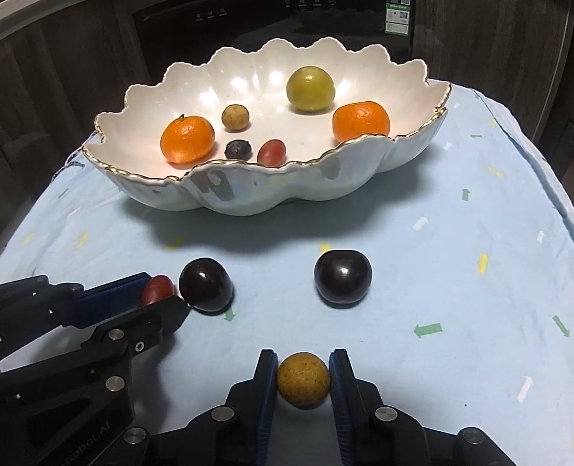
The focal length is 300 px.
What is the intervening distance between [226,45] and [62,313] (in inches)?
23.86

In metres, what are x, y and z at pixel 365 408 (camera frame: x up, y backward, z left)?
(-0.050, -0.071, -0.022)

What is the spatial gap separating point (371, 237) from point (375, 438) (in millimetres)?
122

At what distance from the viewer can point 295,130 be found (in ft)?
0.826

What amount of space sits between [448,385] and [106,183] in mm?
313

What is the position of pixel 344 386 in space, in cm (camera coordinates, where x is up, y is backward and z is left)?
(-4.8, -8.3, -1.8)

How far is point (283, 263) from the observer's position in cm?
16.2

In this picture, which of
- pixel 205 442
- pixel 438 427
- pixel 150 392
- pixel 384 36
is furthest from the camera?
pixel 384 36

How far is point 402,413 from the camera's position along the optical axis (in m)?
0.066

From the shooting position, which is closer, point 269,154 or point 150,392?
point 150,392

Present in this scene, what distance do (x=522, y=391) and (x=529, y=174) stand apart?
203mm

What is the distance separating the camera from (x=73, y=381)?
7.3cm

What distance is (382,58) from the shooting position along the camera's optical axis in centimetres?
25.0

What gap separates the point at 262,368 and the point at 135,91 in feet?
0.928

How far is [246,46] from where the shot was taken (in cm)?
52.1

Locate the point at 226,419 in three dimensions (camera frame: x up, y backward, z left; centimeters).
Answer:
(-4.9, -6.7, 1.7)

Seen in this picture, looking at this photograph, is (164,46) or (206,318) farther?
(164,46)

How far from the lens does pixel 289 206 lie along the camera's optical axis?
0.193 m

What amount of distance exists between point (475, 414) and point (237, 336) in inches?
4.69

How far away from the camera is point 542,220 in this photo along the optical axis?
161mm

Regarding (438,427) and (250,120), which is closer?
(438,427)

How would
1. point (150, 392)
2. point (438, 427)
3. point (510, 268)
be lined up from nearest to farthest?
point (438, 427)
point (150, 392)
point (510, 268)

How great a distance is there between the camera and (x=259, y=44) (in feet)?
1.690
